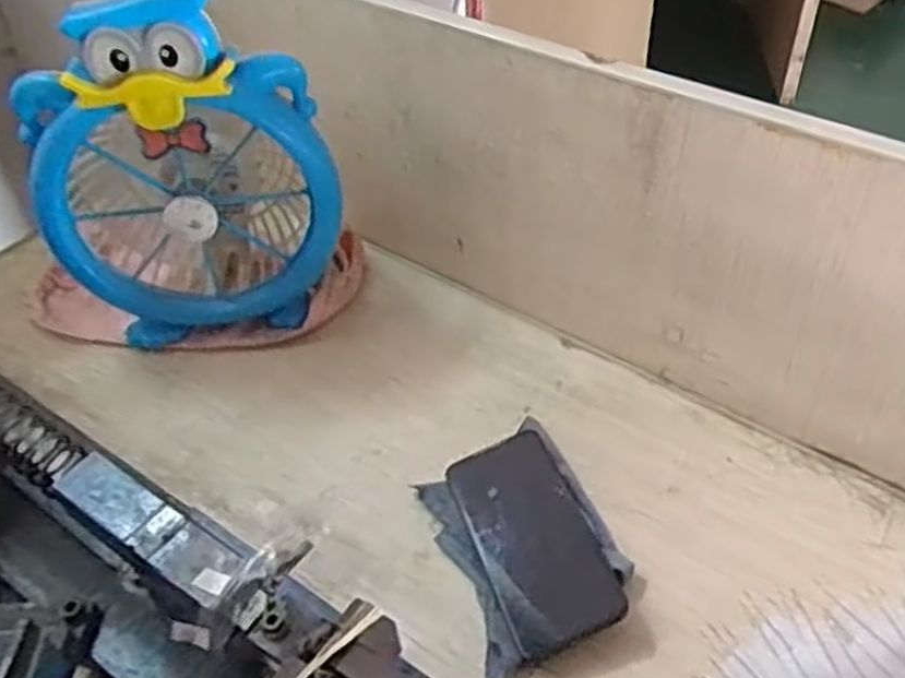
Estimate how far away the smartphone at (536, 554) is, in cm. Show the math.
Edge pixels: (500, 440), (588, 637)
True span parallel to the image plane ≈ 15.2 cm
Span in pixels = √((588 − 500)² + (637 − 440)²) = 216 px
Focal length ≈ 850 px
Distance = focal length × true span / span in pixels = 850 × 15.2 / 216 = 59.8 cm
